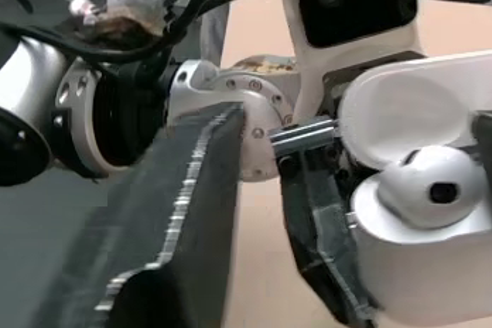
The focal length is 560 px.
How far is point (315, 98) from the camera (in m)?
0.19
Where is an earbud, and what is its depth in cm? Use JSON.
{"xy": [433, 188], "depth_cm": 10.9}
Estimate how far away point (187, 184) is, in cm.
6.7
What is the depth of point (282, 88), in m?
0.27
